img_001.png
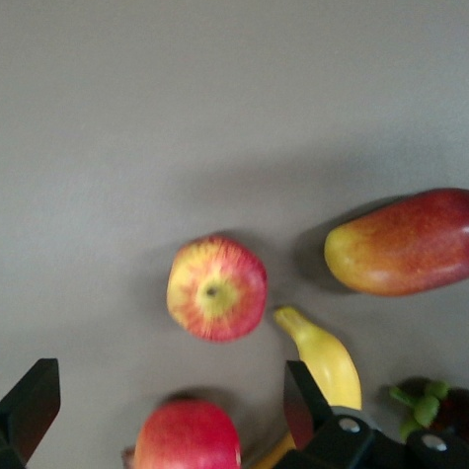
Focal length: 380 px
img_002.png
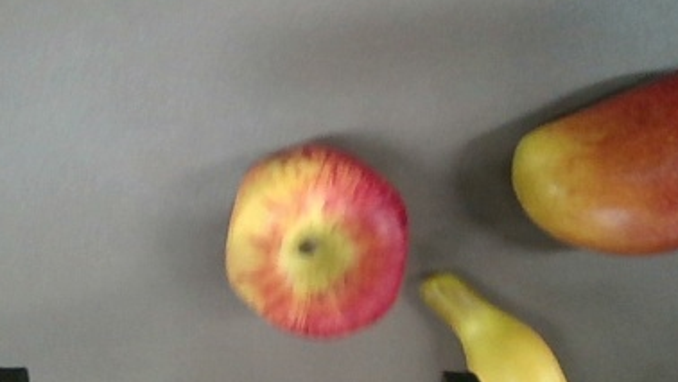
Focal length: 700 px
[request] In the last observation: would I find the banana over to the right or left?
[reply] Right.
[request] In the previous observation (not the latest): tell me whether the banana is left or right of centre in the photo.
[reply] Right.
